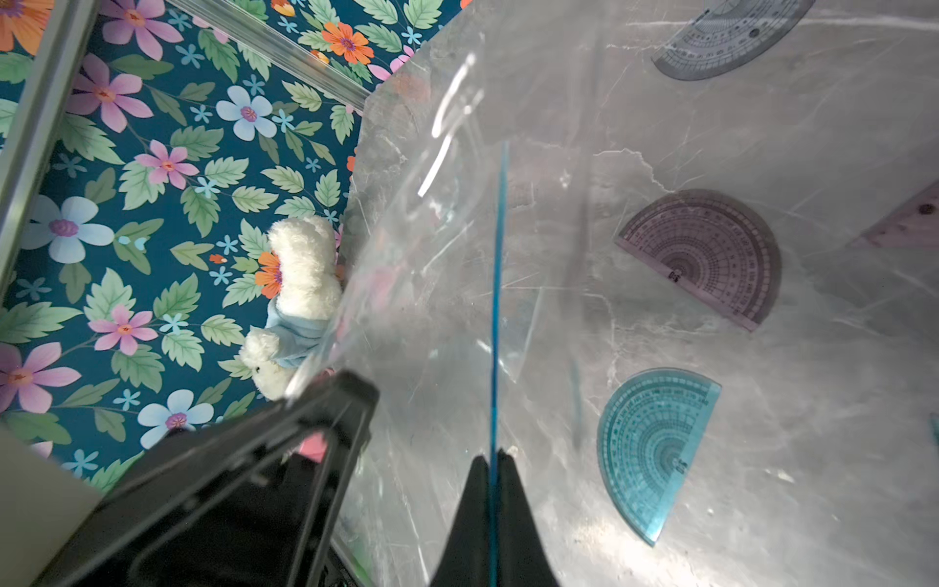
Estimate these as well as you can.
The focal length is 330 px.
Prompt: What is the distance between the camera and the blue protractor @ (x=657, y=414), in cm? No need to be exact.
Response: 21 centimeters from the camera.

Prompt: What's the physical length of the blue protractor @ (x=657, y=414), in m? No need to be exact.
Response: It comes to about 0.09 meters.

